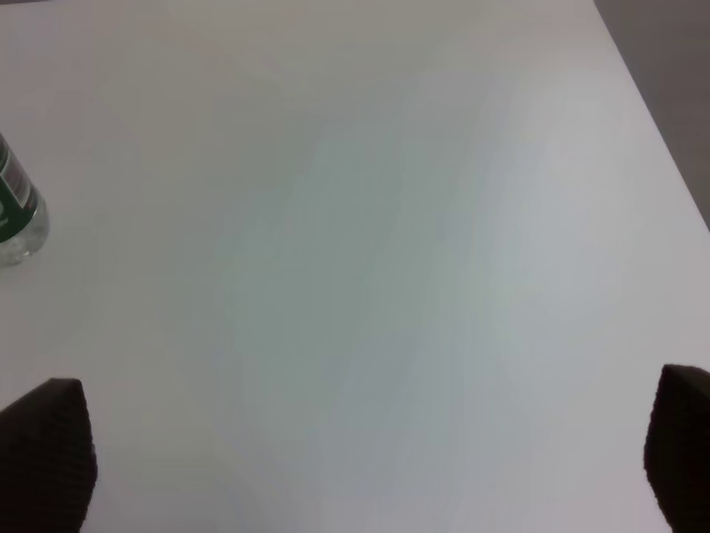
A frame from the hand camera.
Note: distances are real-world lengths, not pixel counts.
the point at <563, 228>–the point at <37, 349> distance: 33.8 centimetres
the point at <172, 301>–the point at <131, 422> distance: 7.9 centimetres
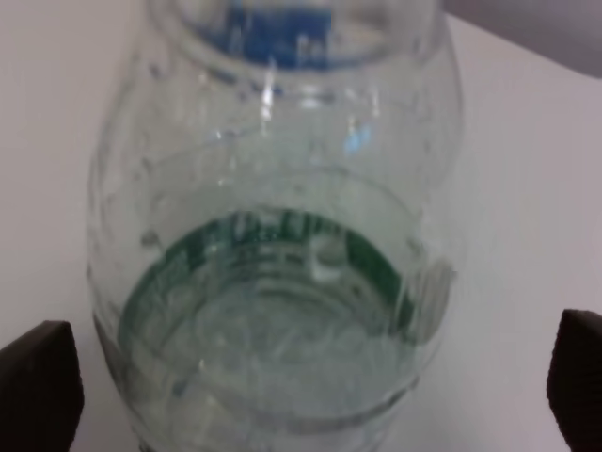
the point at <56, 147>–the point at <546, 34> distance: 27.4 centimetres
the point at <594, 220>–the point at <20, 72> distance: 25.4 centimetres
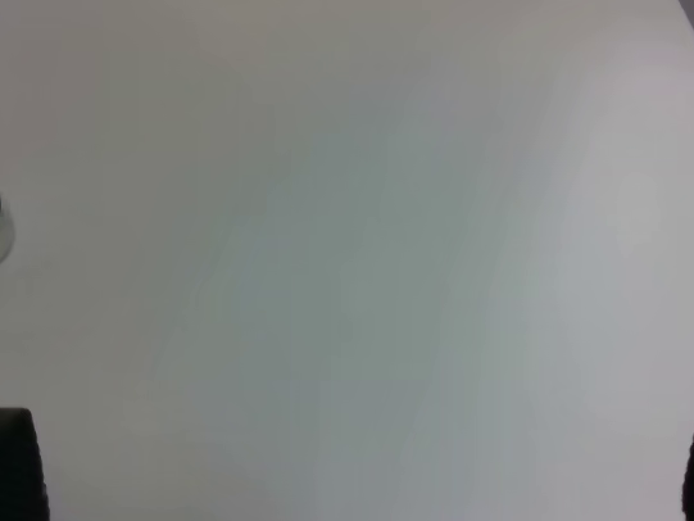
the point at <588, 401>–the point at <423, 7> distance: 32.9 centimetres
the point at <399, 302>–the point at <583, 259> distance: 10.8 centimetres
